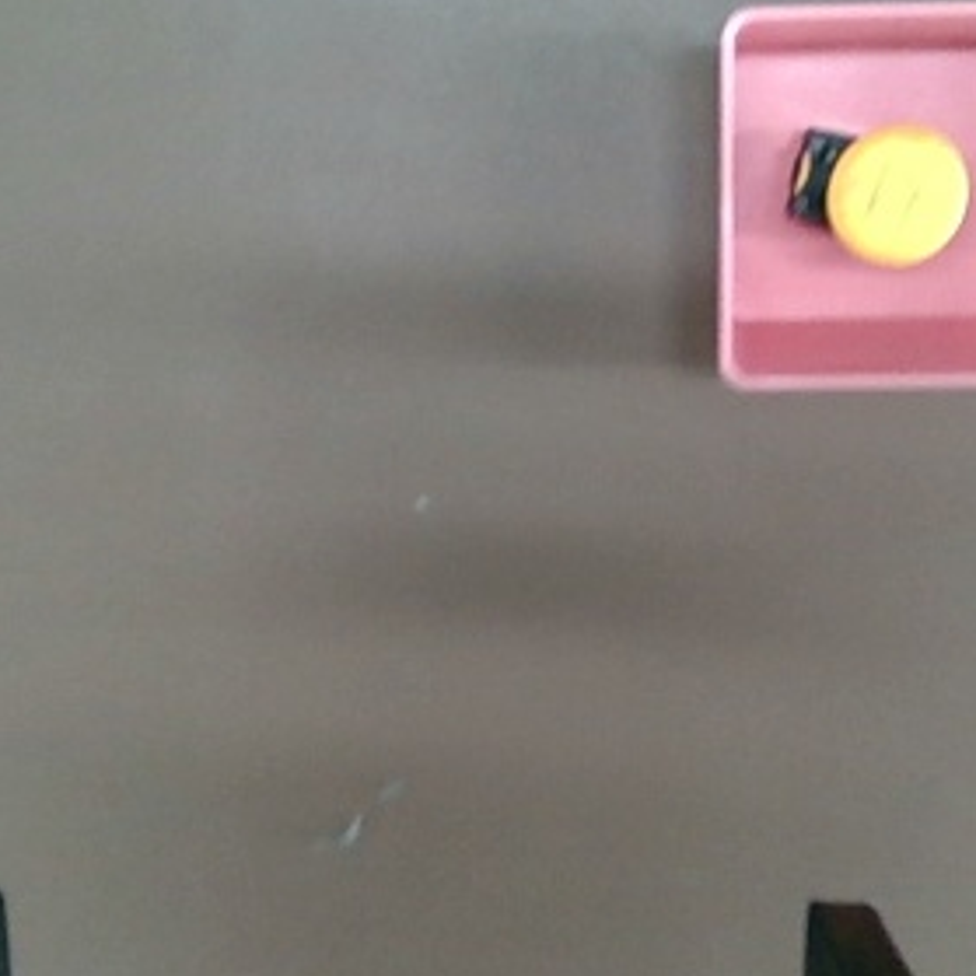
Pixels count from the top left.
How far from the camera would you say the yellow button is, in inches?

From the viewpoint of this photo, the yellow button is 15 inches away.

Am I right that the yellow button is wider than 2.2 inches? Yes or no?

No

